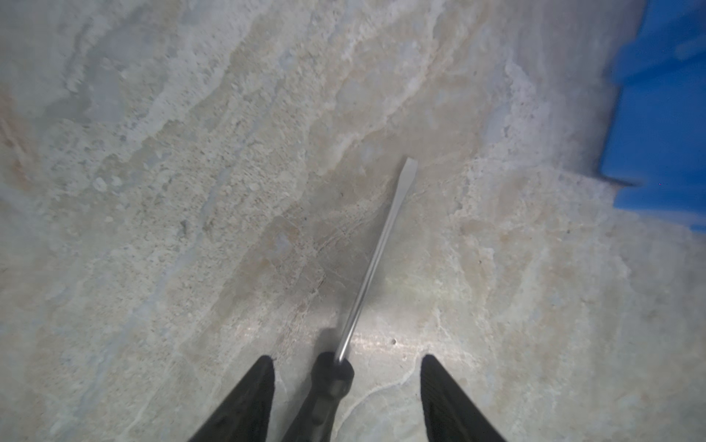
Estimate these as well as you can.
Could you work out the full three-part move from my fingertips to the screwdriver? Use a full sentence.
Measured from the fingertips in the gripper frame, the screwdriver lies 0.3 inches to the left, 1.2 inches down and 0.7 inches forward.
